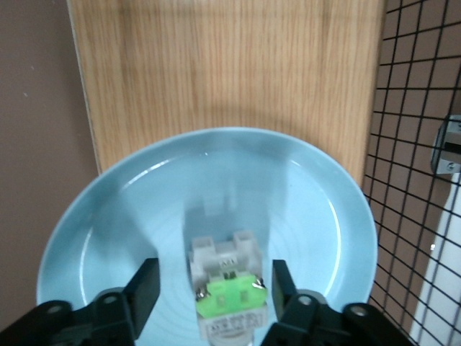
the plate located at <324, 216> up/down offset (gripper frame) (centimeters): up by 3.7
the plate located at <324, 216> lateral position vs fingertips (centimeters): right by 6.5
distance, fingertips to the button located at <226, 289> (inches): 0.8
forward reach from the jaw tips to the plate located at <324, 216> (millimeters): 7
